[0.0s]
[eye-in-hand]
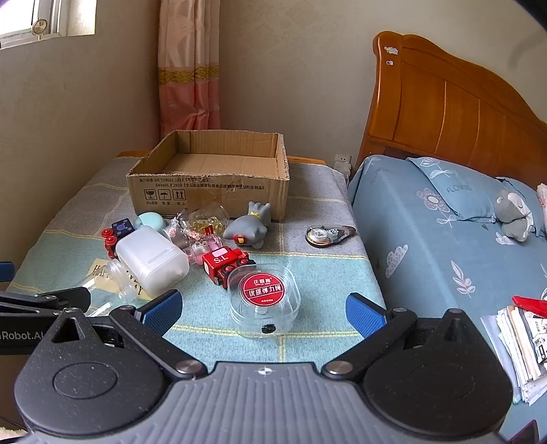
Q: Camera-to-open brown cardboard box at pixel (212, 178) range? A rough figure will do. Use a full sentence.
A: In this image, the depth of the open brown cardboard box at pixel (212, 178) is roughly 356 mm.
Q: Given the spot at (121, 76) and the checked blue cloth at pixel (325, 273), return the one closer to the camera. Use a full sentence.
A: Looking at the spot at (121, 76) and the checked blue cloth at pixel (325, 273), what sits nearer the lens is the checked blue cloth at pixel (325, 273).
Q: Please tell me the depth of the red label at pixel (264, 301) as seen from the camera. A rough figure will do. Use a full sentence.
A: Relative to the camera, the red label at pixel (264, 301) sits at a depth of 248 mm.
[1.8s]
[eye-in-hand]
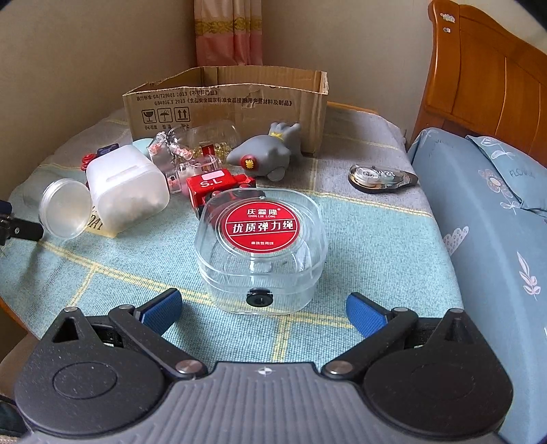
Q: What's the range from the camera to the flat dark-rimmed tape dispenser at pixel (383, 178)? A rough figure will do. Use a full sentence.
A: Seen from the camera, the flat dark-rimmed tape dispenser at pixel (383, 178) lies at a depth of 244 mm.
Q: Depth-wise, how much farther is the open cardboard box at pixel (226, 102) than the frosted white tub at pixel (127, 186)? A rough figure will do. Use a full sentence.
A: Depth-wise, the open cardboard box at pixel (226, 102) exceeds the frosted white tub at pixel (127, 186) by 75 mm.
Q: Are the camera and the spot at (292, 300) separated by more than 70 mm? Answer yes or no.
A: Yes
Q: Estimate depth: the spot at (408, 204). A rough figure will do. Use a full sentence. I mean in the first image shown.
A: Measured from the camera, the spot at (408, 204) is 737 mm away.
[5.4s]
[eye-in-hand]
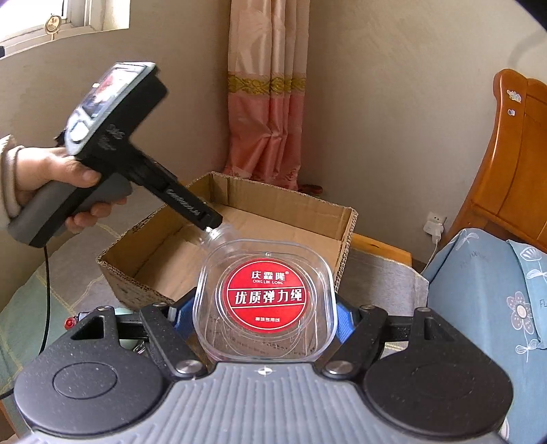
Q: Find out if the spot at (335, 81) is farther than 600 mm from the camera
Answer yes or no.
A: Yes
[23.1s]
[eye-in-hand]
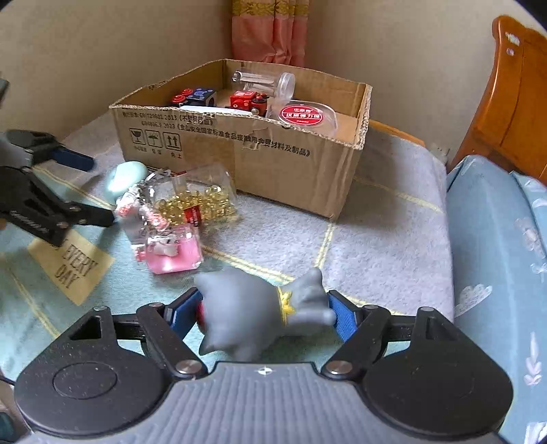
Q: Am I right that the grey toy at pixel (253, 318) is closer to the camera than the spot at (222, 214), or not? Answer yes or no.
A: Yes
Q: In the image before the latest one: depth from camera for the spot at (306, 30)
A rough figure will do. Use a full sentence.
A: In camera coordinates, the spot at (306, 30) has a depth of 588 mm.
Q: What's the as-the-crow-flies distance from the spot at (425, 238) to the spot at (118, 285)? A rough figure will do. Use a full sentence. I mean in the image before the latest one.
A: Between the spot at (425, 238) and the spot at (118, 285), the distance is 1171 mm.
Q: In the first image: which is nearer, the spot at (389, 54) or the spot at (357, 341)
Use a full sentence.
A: Comparing the spot at (389, 54) with the spot at (357, 341), the nearer to the camera is the spot at (357, 341).
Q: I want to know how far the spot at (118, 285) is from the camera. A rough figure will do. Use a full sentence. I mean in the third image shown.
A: The spot at (118, 285) appears at a camera distance of 255 mm.
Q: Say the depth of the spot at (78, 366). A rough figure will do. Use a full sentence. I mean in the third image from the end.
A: From where the picture was taken, the spot at (78, 366) is about 46 mm away.
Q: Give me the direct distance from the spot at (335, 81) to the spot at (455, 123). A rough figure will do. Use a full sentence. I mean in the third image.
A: The straight-line distance between the spot at (335, 81) and the spot at (455, 123) is 491 mm.
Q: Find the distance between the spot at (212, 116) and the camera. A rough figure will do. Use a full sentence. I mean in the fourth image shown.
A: The camera sees the spot at (212, 116) at a depth of 184 mm.
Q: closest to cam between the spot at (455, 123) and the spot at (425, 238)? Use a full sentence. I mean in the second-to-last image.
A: Of the two, the spot at (455, 123) and the spot at (425, 238), the one nearest the camera is the spot at (455, 123).
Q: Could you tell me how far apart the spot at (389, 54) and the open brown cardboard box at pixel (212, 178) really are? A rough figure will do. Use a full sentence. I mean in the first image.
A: The direct distance between the spot at (389, 54) and the open brown cardboard box at pixel (212, 178) works out to 1057 mm.
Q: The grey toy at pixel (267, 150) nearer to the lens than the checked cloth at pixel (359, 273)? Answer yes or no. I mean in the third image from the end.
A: No
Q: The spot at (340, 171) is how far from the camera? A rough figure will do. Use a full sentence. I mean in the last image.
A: The camera depth at the spot at (340, 171) is 180 mm.
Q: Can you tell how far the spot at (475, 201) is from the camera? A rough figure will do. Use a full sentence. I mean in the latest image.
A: In camera coordinates, the spot at (475, 201) has a depth of 544 mm.
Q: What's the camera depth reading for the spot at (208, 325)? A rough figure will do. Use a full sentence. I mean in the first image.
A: The depth of the spot at (208, 325) is 263 mm.
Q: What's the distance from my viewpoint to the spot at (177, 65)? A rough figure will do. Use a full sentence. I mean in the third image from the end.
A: The distance between the camera and the spot at (177, 65) comes out to 694 mm.
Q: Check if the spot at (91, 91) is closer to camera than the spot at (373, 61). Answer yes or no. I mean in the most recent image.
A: Yes
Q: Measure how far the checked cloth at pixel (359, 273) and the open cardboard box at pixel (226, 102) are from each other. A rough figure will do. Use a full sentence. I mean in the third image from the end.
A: The segment joining the checked cloth at pixel (359, 273) and the open cardboard box at pixel (226, 102) has a length of 219 mm.
